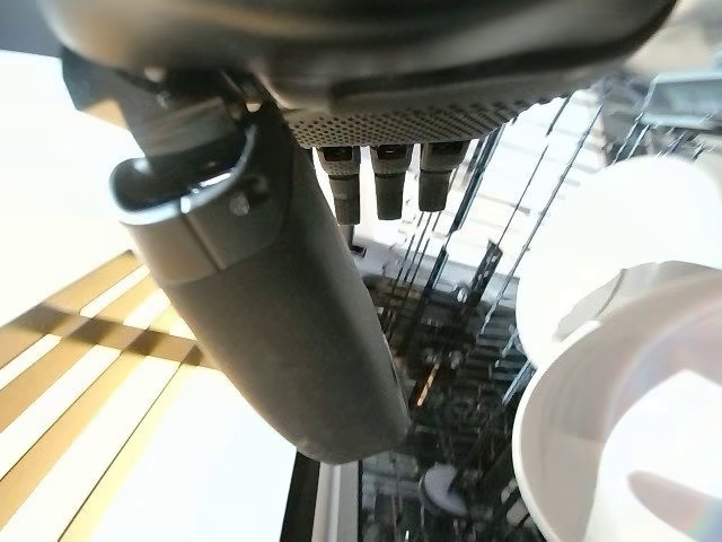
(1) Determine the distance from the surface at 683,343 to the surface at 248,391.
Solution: 309 mm
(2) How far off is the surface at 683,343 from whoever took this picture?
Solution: 246 mm
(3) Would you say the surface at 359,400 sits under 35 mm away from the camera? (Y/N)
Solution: N
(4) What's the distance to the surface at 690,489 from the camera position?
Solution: 239 mm
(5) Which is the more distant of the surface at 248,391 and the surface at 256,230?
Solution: the surface at 248,391
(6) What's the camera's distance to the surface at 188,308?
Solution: 62 mm
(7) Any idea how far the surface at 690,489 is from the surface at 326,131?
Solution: 344 mm
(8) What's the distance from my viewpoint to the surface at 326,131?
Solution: 81 mm
